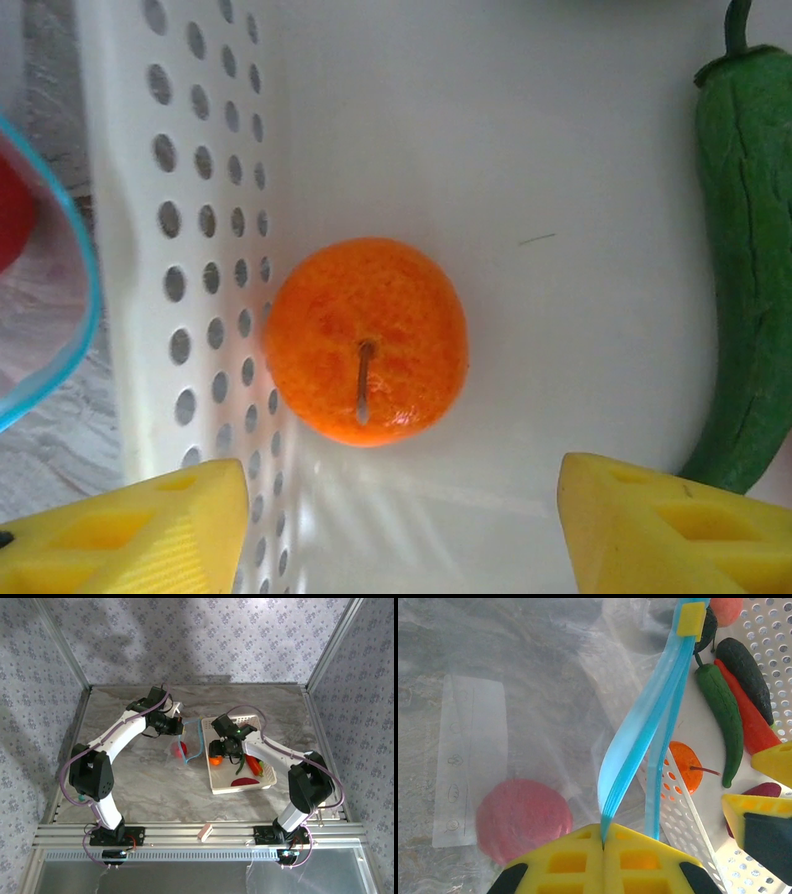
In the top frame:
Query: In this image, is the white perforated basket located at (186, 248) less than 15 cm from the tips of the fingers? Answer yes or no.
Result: yes
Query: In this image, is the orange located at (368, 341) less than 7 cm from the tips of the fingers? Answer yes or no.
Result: yes
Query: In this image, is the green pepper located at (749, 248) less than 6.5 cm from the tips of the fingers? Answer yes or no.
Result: no
